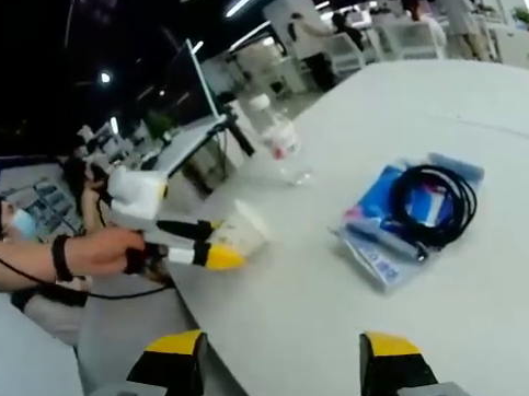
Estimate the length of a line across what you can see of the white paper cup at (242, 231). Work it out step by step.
Actual size ≈ 6.0 cm
Opposite edges: (225, 220), (262, 245)
Apparent size = √((262 - 225)² + (245 - 220)²) = 45 px
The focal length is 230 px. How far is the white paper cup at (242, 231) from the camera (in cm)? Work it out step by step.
Distance = focal length · actual size / apparent size = 230 · 6.0 / 45 = 30.7 cm
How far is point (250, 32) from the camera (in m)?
3.431
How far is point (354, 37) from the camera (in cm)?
197.0
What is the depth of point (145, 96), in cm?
357.1
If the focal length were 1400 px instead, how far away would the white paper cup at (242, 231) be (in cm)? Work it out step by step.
Distance = focal length · actual size / apparent size = 1400 · 6.0 / 45 = 186.7 cm
